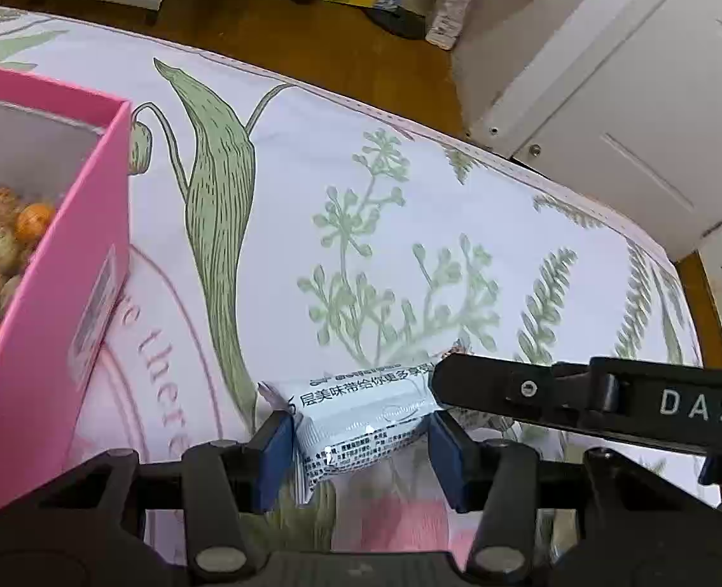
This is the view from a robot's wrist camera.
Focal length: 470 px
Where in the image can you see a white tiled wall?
no white tiled wall in this image
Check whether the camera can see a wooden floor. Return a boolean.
true
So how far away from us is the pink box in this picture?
roughly 11.1 cm
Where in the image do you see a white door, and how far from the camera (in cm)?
column 669, row 77, 92.5 cm
